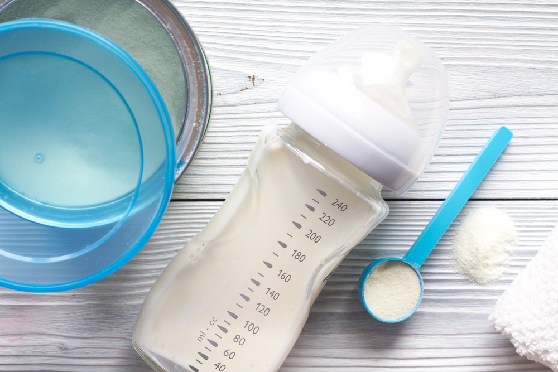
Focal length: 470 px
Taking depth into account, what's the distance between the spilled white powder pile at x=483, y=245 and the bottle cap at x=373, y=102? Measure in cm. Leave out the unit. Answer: 10.8
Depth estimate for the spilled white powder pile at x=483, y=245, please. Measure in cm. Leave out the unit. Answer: 23.8
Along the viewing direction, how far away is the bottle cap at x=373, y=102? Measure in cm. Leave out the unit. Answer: 18.1
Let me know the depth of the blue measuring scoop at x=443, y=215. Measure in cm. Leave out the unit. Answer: 23.5
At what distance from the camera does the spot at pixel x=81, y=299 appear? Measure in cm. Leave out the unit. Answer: 23.9
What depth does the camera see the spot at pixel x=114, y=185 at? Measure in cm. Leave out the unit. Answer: 19.8
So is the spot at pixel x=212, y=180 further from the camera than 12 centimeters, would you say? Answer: yes
